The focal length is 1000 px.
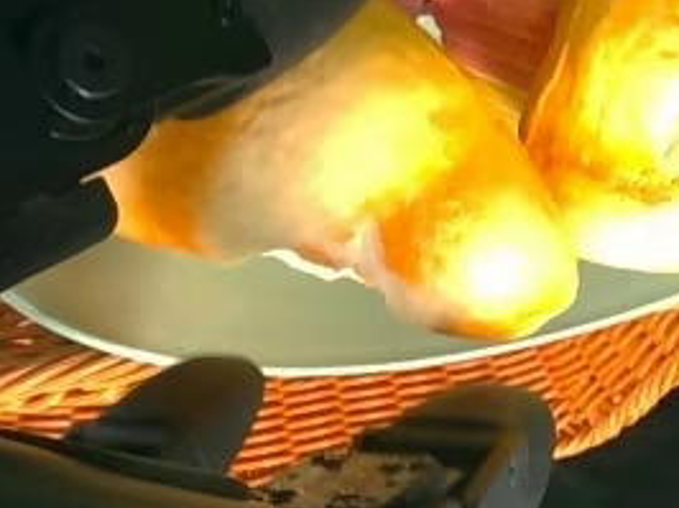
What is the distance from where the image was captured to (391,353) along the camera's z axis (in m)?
0.238

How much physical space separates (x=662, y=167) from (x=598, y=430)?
0.935ft

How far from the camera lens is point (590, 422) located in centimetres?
42.7

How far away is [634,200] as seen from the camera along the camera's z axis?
16.3cm

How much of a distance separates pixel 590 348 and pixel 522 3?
252 mm

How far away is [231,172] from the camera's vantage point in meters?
0.117

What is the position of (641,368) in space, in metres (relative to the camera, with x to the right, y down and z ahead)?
(0.116, 0.044, 0.378)

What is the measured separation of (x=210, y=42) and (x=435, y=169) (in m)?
0.043

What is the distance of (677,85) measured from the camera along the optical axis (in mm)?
151

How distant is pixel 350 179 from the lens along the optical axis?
120 mm

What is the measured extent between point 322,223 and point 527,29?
0.238ft

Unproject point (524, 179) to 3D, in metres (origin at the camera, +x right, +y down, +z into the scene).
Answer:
(0.026, -0.010, 0.141)

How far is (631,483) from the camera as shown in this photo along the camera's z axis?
92.0 centimetres

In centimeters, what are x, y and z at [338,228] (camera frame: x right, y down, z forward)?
(0.0, -0.3, 12.4)

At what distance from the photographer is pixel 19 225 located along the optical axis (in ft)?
0.268

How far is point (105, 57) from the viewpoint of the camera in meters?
0.082
